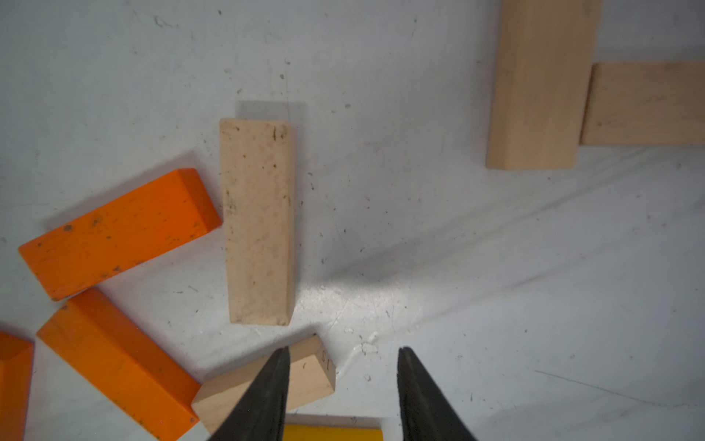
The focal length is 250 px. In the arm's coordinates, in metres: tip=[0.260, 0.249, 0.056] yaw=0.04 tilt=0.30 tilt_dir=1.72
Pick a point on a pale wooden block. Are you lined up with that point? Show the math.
Pale wooden block: at (258, 149)
Going straight down, the gripper lands at: (347, 309)
Offset right in the picture ≈ -0.037 m
Offset up in the picture ≈ 0.077 m
Picture right, in the arm's axes = (cos(yaw), sin(yaw)) = (cos(0.04), sin(0.04)) = (0.999, 0.040)
Picture up, in the arm's axes = (-sin(yaw), cos(yaw)) = (-0.040, 0.999)
Move = offset right × picture right + offset up × picture up = -0.037 × (0.999, 0.040) + 0.077 × (-0.040, 0.999) = (-0.040, 0.075) m
Target = tip + move = (0.260, 0.249) + (-0.040, 0.075) = (0.220, 0.324) m
Length of the move = √((-0.040)² + 0.075²) = 0.085 m
Lined up (within 0.02 m)? 0.085 ≥ 0.02, so no
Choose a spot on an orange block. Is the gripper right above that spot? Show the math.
Orange block: at (162, 215)
Going straight down, the gripper lands at: (347, 309)
Offset right in the picture ≈ -0.082 m
Offset up in the picture ≈ 0.049 m
Picture right, in the arm's axes = (cos(yaw), sin(yaw)) = (cos(0.04), sin(0.04)) = (0.999, 0.040)
Picture up, in the arm's axes = (-sin(yaw), cos(yaw)) = (-0.040, 0.999)
Move = offset right × picture right + offset up × picture up = -0.082 × (0.999, 0.040) + 0.049 × (-0.040, 0.999) = (-0.084, 0.046) m
Target = tip + move = (0.260, 0.249) + (-0.084, 0.046) = (0.176, 0.295) m
Length of the move = √((-0.084)² + 0.046²) = 0.096 m
Lined up (within 0.02 m)? 0.096 ≥ 0.02, so no
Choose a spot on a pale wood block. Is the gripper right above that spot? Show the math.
Pale wood block: at (547, 29)
Going straight down, the gripper lands at: (347, 309)
Offset right in the picture ≈ 0.075 m
Offset up in the picture ≈ 0.117 m
Picture right, in the arm's axes = (cos(yaw), sin(yaw)) = (cos(0.04), sin(0.04)) = (0.999, 0.040)
Picture up, in the arm's axes = (-sin(yaw), cos(yaw)) = (-0.040, 0.999)
Move = offset right × picture right + offset up × picture up = 0.075 × (0.999, 0.040) + 0.117 × (-0.040, 0.999) = (0.070, 0.120) m
Target = tip + move = (0.260, 0.249) + (0.070, 0.120) = (0.330, 0.369) m
Length of the move = √(0.070² + 0.120²) = 0.139 m
Lined up (within 0.02 m)? 0.139 ≥ 0.02, so no
